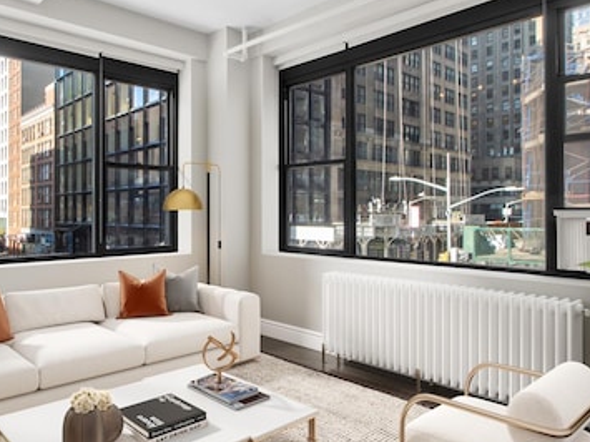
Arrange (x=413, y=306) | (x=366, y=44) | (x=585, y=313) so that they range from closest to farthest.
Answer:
1. (x=585, y=313)
2. (x=413, y=306)
3. (x=366, y=44)

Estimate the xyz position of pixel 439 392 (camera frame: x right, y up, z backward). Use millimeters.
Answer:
(1040, -1265, -3832)

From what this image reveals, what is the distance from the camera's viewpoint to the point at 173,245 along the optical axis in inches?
210

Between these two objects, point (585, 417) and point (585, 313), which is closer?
point (585, 417)

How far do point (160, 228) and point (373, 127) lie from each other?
8.05 feet

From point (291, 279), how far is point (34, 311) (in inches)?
96.4

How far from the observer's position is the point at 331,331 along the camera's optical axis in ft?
14.6

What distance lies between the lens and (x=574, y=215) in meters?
3.47

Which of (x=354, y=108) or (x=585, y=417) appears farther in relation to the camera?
(x=354, y=108)

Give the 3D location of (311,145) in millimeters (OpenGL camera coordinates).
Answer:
(150, 798, -5252)

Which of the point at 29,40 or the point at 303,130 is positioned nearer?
the point at 29,40

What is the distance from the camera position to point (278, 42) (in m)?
5.03

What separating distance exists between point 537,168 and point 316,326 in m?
2.33

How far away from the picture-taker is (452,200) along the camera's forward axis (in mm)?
4213

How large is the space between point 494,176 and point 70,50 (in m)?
3.86

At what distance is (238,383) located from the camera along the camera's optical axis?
2.74 meters

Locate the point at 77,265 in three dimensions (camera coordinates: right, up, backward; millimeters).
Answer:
(-1993, -402, -4309)

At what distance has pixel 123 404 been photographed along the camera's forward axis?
8.14 ft

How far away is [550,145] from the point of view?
3.61 meters

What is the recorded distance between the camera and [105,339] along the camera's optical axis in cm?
339

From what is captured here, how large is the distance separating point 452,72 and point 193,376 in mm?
3110

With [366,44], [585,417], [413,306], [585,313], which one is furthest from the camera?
[366,44]

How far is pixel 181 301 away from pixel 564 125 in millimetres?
3182
